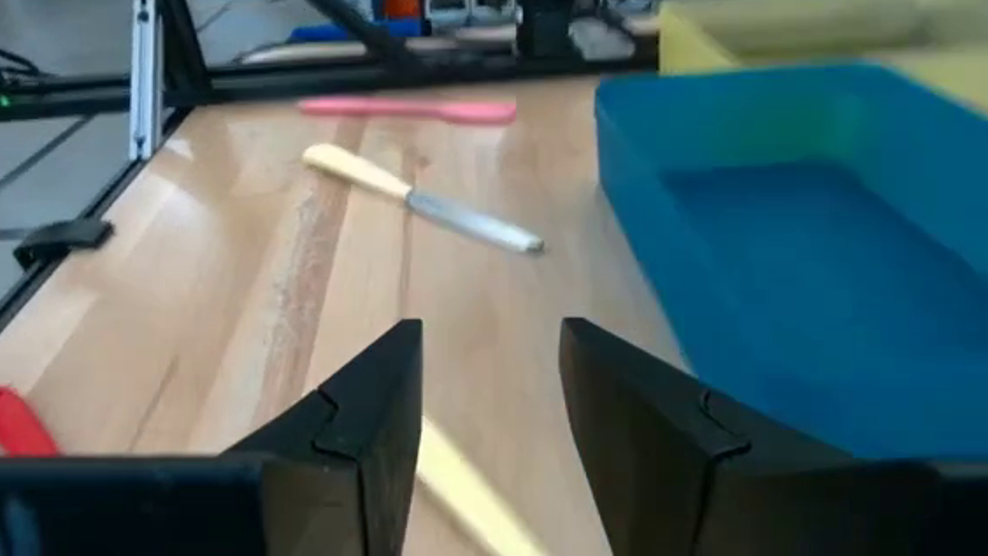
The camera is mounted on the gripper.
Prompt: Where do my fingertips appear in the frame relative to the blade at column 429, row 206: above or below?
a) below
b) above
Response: a

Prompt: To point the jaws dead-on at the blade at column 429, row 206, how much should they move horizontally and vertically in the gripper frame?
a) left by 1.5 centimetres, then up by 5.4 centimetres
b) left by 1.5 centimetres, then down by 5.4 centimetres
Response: b

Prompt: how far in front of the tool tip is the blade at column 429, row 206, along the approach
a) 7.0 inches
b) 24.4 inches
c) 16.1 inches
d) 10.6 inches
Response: d

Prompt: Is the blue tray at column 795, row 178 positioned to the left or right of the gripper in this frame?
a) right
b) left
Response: a

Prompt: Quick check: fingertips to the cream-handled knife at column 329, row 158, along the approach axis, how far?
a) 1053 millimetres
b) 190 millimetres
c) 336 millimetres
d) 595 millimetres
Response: c

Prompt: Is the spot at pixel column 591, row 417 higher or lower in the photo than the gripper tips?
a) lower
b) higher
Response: a

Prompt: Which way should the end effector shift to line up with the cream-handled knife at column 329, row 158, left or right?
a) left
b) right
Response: a

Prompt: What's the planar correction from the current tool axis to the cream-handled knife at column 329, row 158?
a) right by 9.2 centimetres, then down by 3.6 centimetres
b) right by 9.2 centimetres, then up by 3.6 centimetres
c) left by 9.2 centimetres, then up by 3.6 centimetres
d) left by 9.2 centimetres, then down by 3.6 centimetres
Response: d

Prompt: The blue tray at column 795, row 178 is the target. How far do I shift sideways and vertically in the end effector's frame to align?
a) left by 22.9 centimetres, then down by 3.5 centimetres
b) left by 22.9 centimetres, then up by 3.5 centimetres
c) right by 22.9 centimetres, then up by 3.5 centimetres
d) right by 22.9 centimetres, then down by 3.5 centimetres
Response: d

